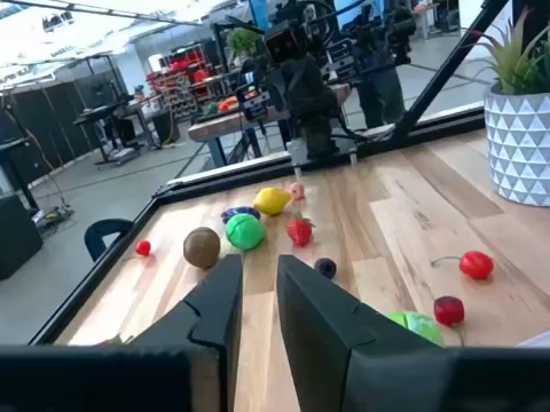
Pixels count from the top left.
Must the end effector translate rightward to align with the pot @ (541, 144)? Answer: Yes
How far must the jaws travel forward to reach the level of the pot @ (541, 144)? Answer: 27.4 centimeters
